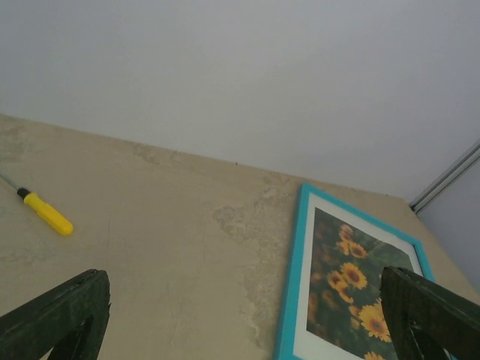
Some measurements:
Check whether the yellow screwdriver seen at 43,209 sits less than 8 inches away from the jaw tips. no
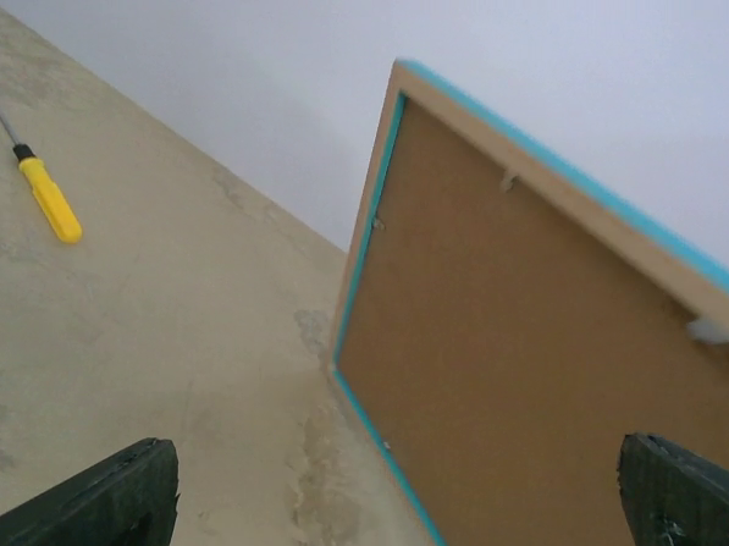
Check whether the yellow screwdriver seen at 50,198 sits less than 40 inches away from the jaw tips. yes
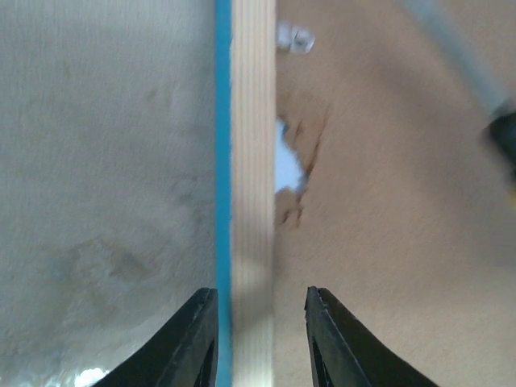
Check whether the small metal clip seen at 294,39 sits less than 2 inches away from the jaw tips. no
